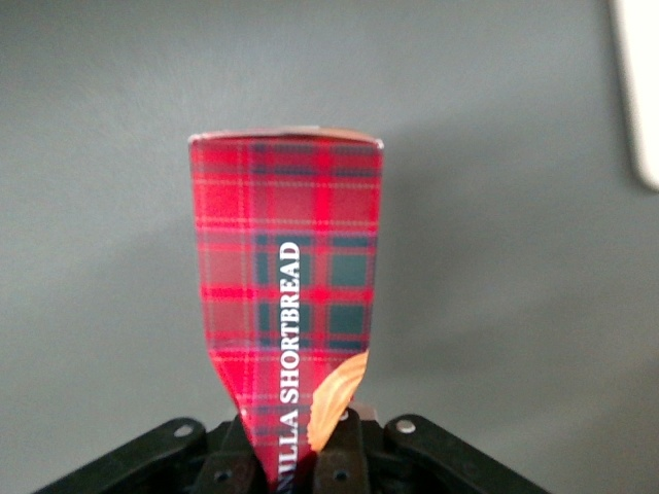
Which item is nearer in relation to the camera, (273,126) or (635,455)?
(273,126)

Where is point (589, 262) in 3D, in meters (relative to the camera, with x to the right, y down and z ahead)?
(0.226, 0.009, 0.349)

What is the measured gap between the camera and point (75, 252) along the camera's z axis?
32.3 cm

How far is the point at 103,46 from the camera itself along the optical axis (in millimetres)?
282

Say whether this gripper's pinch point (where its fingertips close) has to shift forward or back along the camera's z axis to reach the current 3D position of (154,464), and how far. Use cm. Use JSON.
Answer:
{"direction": "back", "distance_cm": 6.8}

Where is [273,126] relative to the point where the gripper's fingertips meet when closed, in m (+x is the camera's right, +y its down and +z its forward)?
(-0.033, -0.148, 0.140)

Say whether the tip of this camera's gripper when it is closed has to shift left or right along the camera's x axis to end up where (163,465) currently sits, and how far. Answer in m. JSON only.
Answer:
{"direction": "left", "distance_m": 0.030}

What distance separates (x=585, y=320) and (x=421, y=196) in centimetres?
19.8

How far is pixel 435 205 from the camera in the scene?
32.8 cm

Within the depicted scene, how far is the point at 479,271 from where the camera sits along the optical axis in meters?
0.35

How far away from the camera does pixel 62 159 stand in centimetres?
30.2

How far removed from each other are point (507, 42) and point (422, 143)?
94mm

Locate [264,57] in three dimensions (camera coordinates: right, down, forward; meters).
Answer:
(-0.050, -0.142, 0.290)

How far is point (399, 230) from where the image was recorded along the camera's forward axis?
0.33 m

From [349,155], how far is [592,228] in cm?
33.9

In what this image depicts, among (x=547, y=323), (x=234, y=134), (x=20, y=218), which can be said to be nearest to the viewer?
(x=234, y=134)

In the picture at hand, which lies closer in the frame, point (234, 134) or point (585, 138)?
point (234, 134)

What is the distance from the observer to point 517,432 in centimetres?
39.9

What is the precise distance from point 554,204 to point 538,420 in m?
0.22

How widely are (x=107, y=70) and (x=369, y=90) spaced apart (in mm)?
191

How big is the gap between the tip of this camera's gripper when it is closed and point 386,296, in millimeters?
195

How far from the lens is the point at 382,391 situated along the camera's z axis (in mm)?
377

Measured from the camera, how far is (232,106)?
0.978 feet

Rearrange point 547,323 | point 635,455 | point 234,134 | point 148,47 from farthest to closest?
point 635,455, point 547,323, point 148,47, point 234,134

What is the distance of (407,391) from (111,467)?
321 mm

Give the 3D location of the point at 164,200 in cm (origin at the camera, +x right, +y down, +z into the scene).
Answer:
(-13.3, -4.1, 31.5)

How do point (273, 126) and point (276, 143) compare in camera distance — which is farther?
point (273, 126)
